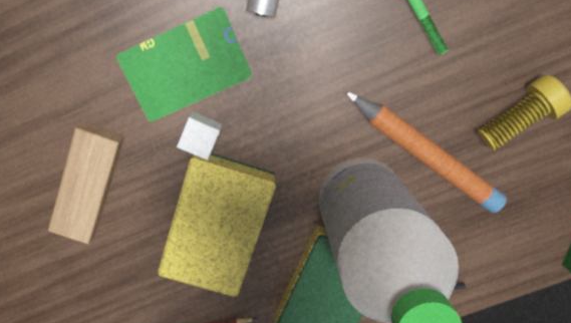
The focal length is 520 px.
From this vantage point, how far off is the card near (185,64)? 15.1 inches
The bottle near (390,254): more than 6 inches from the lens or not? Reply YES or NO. YES
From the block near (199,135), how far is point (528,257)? 11.3 inches
